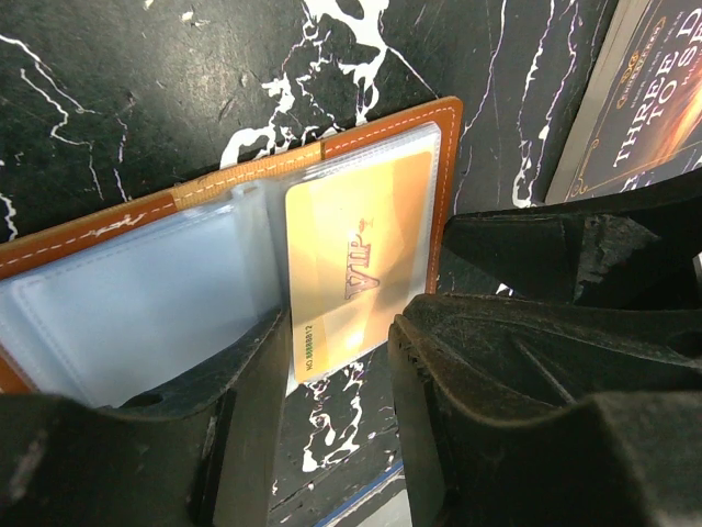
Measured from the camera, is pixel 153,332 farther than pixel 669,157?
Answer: no
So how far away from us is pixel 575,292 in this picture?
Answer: around 178 mm
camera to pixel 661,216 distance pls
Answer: around 147 mm
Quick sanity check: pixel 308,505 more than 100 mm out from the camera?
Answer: yes
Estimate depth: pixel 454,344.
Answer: around 145 mm
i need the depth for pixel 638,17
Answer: around 174 mm
